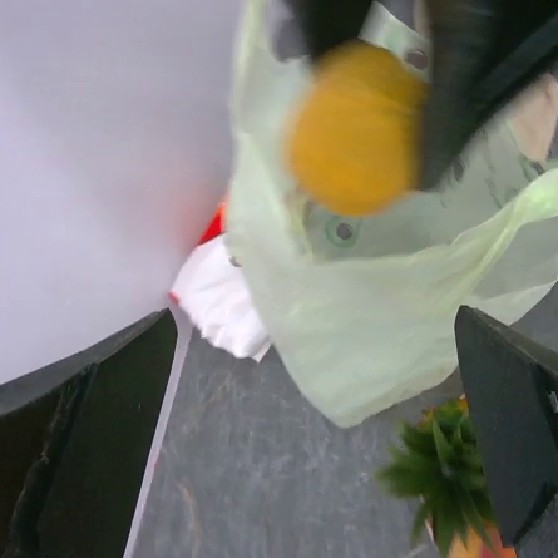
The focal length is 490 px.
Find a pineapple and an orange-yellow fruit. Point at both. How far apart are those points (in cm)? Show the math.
Pineapple: pixel (435, 467), depth ≈ 34.2 cm
Orange-yellow fruit: pixel (352, 151), depth ≈ 17.2 cm
Gap across the image ≈ 19.6 cm
Depth gap = 34.2 − 17.2 = 17.0 cm
Distance = √(gap across the image² + depth gap²) = √(19.6² + 17.0²) = 25.9 cm
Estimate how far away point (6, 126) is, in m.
0.530
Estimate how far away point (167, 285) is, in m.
0.713
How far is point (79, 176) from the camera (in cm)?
59.9
